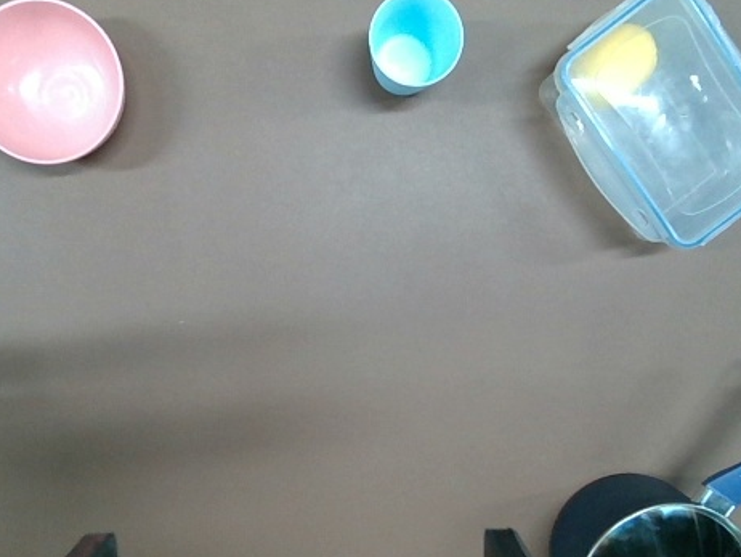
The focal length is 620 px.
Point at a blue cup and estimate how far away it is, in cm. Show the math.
Position in the image: (414, 28)
Endpoints: (371, 48), (463, 33)
Apparent size = √((463 − 371)² + (48 − 33)²) = 93 px
Real size ≈ 8.2 cm
Depth = focal length × real size ÷ apparent size = 620 × 8.2 ÷ 93 = 54.7 cm
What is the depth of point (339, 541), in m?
0.631
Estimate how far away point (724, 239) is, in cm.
60.2
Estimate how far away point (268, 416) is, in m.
0.611
